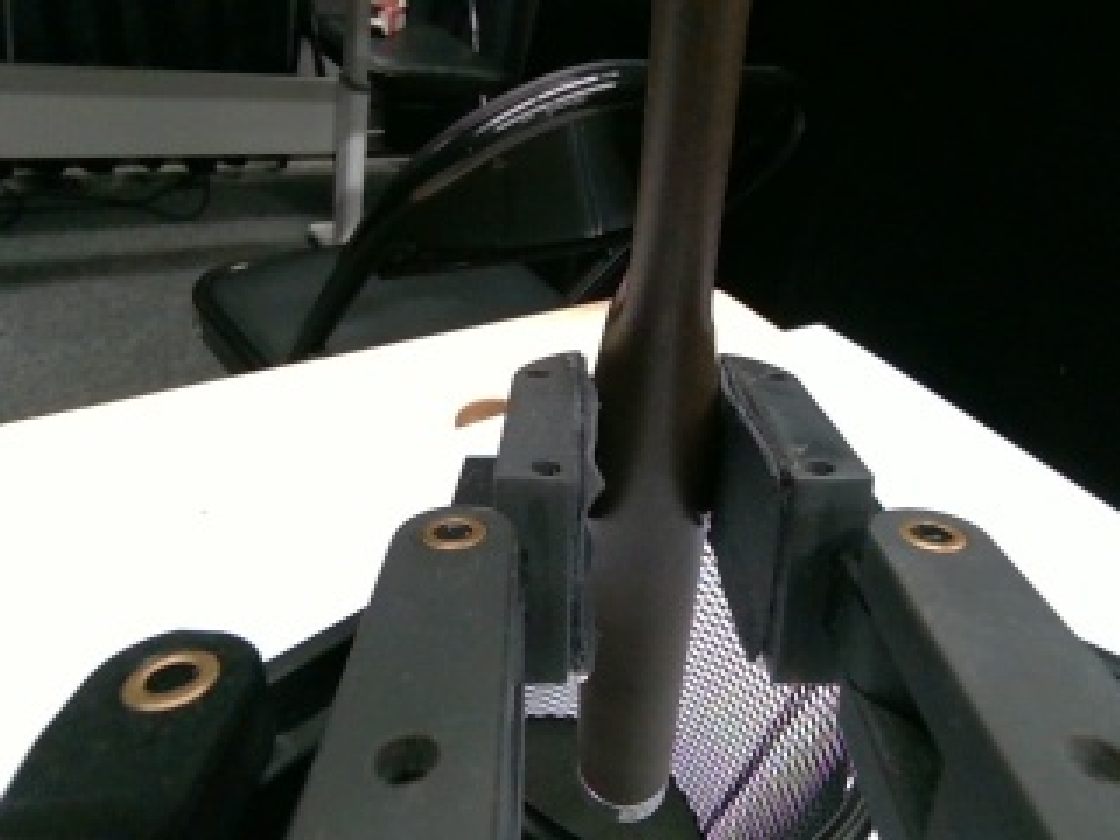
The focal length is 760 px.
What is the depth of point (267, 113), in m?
1.454
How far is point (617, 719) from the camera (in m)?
0.123
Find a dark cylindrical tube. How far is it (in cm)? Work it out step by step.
Pixel: (656, 355)
Edges: (600, 404), (716, 413)
Span in the image = sqrt((716 - 600)**2 + (413 - 404)**2) = 116 px
True span ~ 1.5 cm
Distance from the camera = focal length * true span / span in the image = 760 * 1.5 / 116 = 9.8 cm
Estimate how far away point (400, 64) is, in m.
1.676
